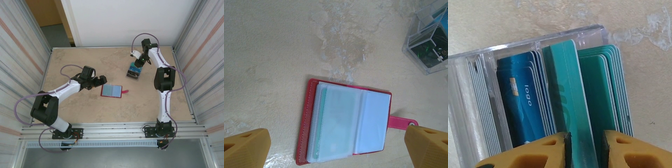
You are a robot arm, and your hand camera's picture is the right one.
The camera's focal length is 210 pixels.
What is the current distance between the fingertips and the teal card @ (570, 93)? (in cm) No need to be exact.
approximately 2 centimeters

